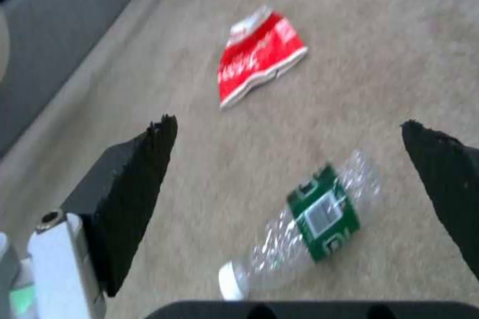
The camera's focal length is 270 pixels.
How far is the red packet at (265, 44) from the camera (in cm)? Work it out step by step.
Physical span ≈ 15.1 cm
Endpoints: (218, 75), (292, 27)
Span in the image = sqrt((292 - 218)^2 + (75 - 27)^2) = 88 px
Distance = focal length * physical span / span in the image = 270 * 15.1 / 88 = 46.3 cm
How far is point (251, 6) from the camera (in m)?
0.633
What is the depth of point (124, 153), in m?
0.091
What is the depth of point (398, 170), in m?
0.316
